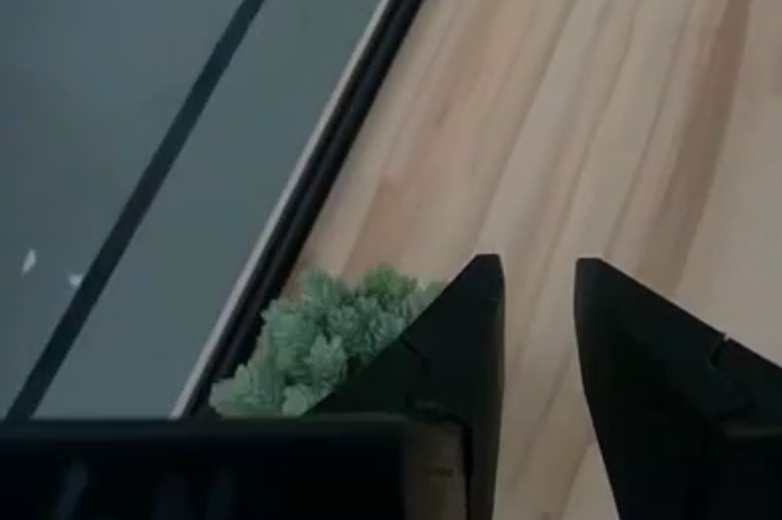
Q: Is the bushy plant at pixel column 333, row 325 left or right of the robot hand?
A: Left.
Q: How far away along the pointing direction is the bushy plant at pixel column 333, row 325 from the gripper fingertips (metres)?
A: ~0.195 metres.
